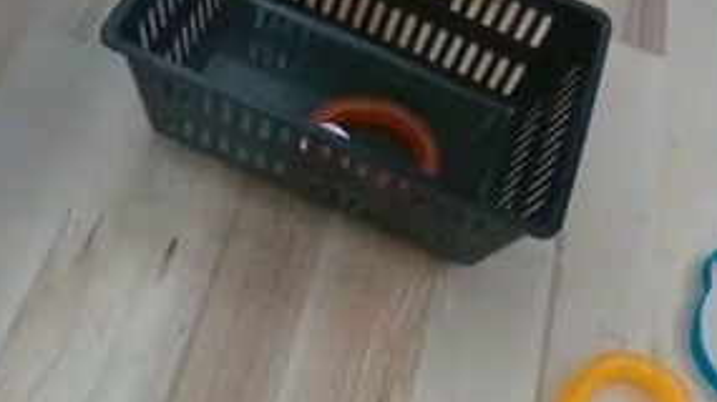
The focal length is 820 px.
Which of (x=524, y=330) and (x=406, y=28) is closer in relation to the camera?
(x=524, y=330)

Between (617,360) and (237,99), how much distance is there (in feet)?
0.542

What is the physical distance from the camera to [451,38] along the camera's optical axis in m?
0.343

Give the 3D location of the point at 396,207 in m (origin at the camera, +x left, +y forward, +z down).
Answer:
(-0.013, 0.281, 0.003)

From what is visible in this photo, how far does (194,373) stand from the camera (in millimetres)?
260

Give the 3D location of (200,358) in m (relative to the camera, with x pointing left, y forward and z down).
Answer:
(0.052, 0.263, 0.052)

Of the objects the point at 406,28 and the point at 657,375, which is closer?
the point at 657,375

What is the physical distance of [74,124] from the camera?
302 millimetres

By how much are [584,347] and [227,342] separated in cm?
13.3

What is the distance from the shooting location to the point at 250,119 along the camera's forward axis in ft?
0.884

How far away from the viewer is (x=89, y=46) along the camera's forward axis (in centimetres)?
32.4

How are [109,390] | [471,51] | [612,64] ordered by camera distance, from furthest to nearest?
[612,64]
[471,51]
[109,390]

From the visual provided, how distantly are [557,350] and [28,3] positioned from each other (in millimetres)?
243

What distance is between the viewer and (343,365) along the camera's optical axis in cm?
27.4

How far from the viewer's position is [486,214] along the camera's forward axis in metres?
0.262

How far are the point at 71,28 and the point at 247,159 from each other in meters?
0.094

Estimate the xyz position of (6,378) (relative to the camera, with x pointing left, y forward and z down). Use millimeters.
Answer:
(108, 245, 54)

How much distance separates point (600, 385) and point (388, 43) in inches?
6.45

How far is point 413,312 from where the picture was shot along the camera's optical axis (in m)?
0.292

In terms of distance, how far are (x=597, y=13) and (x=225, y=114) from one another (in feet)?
0.483

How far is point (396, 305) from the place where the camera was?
292mm

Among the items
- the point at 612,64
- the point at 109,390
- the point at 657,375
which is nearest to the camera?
the point at 109,390

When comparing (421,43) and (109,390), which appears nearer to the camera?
(109,390)
